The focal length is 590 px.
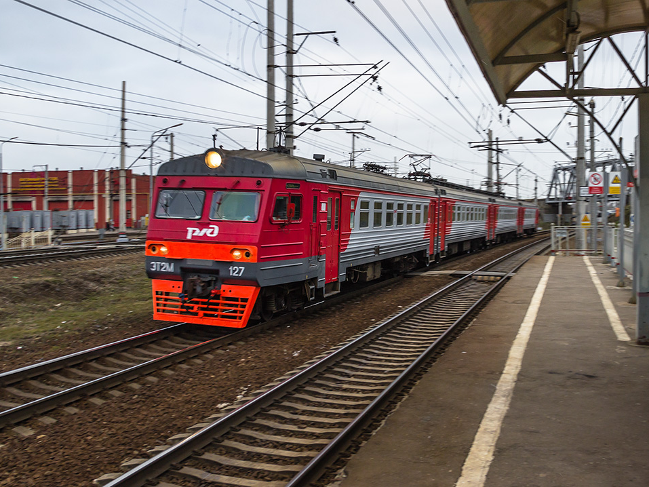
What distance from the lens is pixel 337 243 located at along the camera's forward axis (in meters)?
12.4

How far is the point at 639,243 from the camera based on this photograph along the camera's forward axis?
8.82 metres

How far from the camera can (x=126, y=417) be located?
6.07m

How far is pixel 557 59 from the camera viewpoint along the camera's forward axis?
26.2 feet

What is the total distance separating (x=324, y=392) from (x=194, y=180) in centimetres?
493

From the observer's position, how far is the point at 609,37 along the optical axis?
8.27 metres

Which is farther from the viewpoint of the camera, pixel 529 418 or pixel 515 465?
pixel 529 418

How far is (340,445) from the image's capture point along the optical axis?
16.7ft

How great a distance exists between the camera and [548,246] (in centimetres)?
3509

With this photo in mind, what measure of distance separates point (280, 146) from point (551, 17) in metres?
6.45

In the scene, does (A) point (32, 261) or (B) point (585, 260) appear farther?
(B) point (585, 260)

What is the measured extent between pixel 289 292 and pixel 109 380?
4.51 metres

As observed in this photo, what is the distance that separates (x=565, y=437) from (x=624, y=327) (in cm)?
559

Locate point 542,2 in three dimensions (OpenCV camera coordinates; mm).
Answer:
(2650, -2935, 7067)

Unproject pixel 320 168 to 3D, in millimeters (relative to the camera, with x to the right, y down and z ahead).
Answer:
(-78, -1485, 11649)

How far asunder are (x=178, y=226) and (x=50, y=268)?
9.87m

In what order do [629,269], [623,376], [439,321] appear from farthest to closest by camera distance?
1. [629,269]
2. [439,321]
3. [623,376]

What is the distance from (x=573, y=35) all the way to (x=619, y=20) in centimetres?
134

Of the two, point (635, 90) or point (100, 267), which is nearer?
point (635, 90)

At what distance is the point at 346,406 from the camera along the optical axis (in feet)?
21.1

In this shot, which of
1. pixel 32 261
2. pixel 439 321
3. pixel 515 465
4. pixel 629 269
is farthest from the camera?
pixel 32 261

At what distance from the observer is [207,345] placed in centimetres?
873

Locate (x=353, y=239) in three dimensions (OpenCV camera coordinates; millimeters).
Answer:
(664, -100, 13306)
